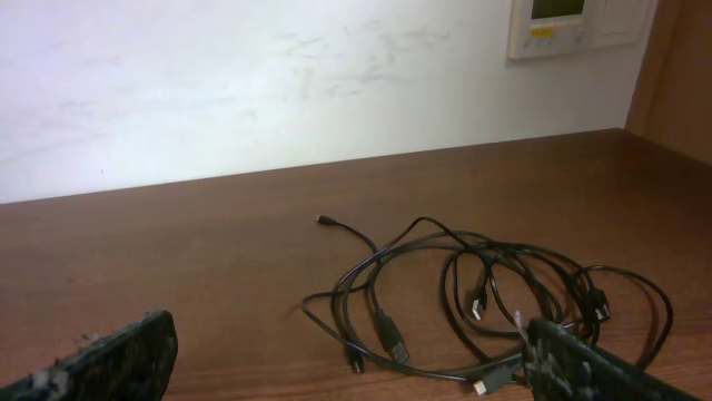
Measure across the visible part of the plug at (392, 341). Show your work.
True size: about 4.5 cm
Edges: (377, 315), (404, 361)
Size in pixels = sqrt((404 - 377)^2 + (361 - 315)^2) = 53 px
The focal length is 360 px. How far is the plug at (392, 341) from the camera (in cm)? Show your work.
Depth = focal length * true size / size in pixels = 360 * 4.5 / 53 = 30.6 cm
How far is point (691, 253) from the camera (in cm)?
35.1
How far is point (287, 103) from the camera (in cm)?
57.3
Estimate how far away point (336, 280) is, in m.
0.36
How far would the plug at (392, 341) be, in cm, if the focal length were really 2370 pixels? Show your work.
Depth = focal length * true size / size in pixels = 2370 * 4.5 / 53 = 201.2 cm
